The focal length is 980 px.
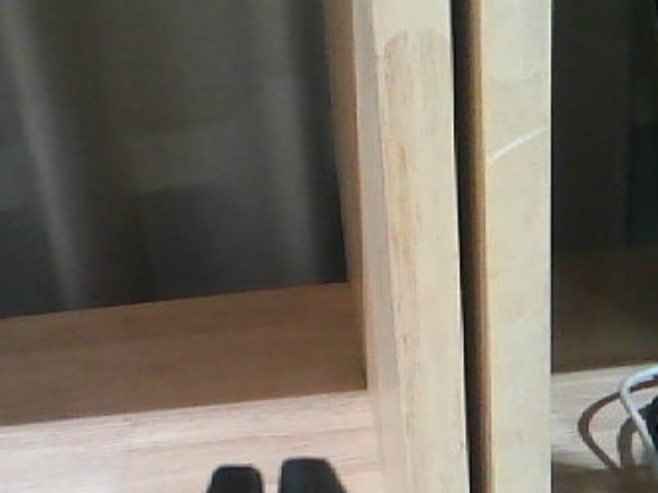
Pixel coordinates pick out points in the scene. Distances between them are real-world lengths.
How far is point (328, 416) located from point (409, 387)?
0.192 m

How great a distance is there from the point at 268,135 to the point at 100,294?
0.156 m

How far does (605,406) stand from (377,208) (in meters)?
0.217

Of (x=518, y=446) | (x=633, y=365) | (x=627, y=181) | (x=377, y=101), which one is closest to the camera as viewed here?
(x=377, y=101)

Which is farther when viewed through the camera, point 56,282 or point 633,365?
point 56,282

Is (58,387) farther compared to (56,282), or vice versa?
(56,282)

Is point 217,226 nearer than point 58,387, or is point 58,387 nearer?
point 58,387

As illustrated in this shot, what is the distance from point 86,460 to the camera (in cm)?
43.3

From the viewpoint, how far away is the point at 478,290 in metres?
0.265

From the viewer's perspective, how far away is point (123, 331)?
0.554 m

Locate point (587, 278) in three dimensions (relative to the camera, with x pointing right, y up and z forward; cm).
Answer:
(14.7, -1.9, 57.0)

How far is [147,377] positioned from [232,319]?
0.242 feet

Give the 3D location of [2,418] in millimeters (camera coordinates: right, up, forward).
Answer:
(-161, -85, 473)

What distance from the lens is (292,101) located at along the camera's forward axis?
24.49 inches

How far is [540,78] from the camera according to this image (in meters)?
0.240

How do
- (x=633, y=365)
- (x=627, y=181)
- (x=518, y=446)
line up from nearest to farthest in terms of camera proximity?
1. (x=518, y=446)
2. (x=633, y=365)
3. (x=627, y=181)

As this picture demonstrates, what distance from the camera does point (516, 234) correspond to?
10.03 inches

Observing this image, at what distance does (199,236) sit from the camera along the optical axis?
2.156 ft

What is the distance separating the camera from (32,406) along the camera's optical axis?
48.2 centimetres

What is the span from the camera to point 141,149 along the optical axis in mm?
632

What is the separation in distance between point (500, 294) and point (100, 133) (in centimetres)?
41.8

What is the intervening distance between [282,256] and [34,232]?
0.547 ft

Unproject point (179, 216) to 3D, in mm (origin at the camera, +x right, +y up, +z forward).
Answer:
(-100, 20, 651)
